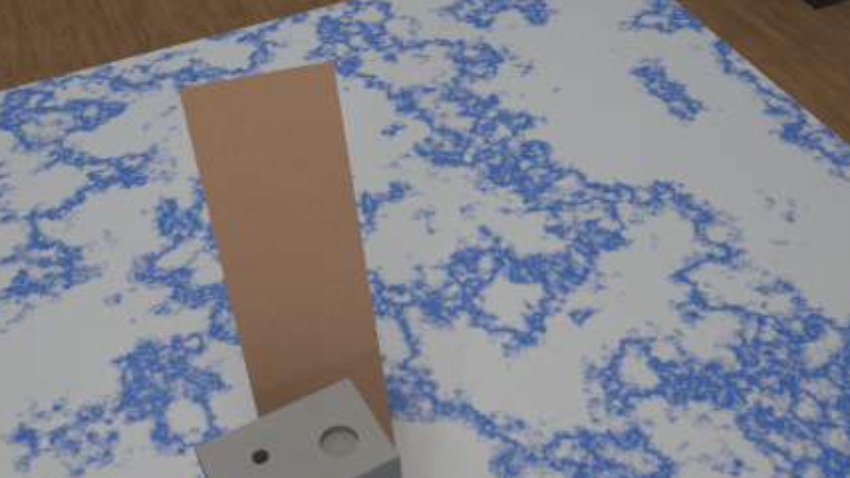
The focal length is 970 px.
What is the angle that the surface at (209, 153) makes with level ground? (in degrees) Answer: 72
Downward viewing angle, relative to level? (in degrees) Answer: 44
